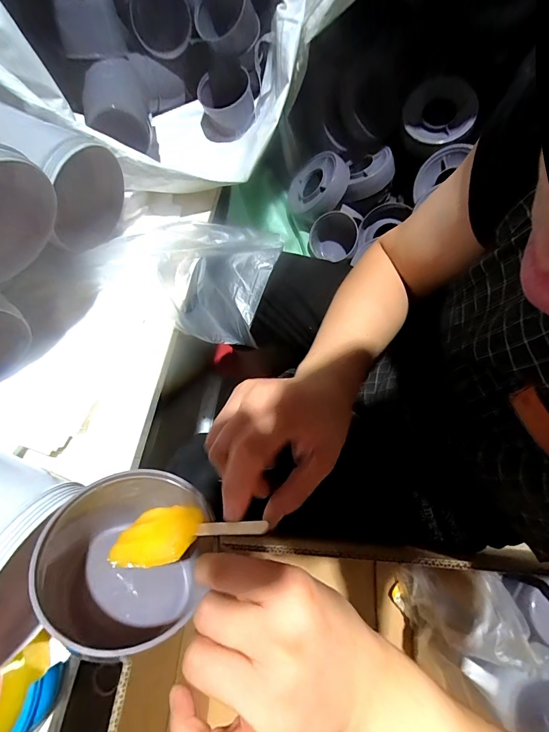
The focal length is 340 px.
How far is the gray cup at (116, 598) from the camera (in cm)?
24.9
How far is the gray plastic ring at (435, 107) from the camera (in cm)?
74.0
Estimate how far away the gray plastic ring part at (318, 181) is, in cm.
79.6
